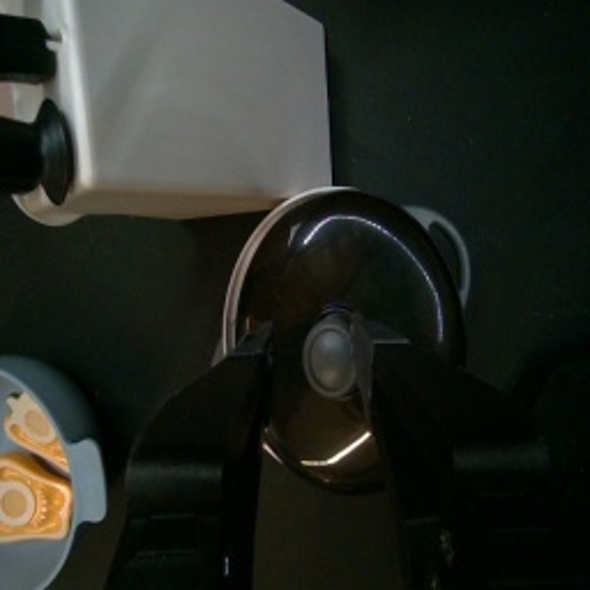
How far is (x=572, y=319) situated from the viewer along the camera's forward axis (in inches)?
8.71

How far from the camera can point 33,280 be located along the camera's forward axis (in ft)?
0.961

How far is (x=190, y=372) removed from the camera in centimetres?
27.5

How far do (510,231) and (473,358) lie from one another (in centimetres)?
6.4

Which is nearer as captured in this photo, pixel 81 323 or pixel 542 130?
pixel 542 130

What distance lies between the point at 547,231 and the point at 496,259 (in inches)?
1.22

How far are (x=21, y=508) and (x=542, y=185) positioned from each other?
414 mm

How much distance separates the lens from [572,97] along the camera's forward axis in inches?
8.37

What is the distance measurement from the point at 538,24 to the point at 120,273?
12.06 inches

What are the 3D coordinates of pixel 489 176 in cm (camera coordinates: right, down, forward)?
(12.2, -5.6, 22.5)

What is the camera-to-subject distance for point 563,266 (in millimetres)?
220

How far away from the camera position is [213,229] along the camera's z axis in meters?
0.262

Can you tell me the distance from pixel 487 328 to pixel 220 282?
183 millimetres

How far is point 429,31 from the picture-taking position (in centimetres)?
22.4

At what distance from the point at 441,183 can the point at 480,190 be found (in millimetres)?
24

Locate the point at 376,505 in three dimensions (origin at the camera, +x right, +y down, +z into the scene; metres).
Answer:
(0.058, 0.111, 0.253)

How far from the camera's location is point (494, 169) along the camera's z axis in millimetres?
224

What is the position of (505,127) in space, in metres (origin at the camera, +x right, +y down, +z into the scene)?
(0.130, -0.078, 0.221)

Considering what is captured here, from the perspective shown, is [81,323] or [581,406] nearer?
[581,406]

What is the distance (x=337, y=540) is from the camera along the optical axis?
0.260 meters
